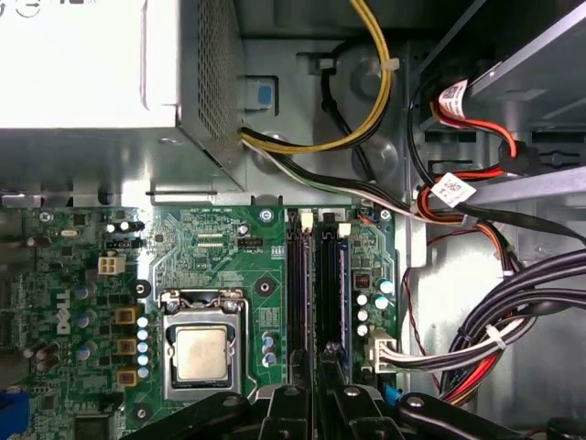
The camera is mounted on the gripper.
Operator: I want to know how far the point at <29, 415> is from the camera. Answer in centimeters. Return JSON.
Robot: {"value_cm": 21.5}
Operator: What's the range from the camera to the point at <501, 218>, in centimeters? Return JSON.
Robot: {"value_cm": 16.1}
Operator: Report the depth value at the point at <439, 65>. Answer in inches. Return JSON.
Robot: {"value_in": 7.9}
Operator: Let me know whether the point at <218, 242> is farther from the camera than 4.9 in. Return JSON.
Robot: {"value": true}
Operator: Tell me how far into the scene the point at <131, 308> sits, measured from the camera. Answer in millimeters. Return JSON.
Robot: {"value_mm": 211}
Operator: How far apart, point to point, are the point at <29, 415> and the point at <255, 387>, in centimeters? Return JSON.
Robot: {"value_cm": 13.6}
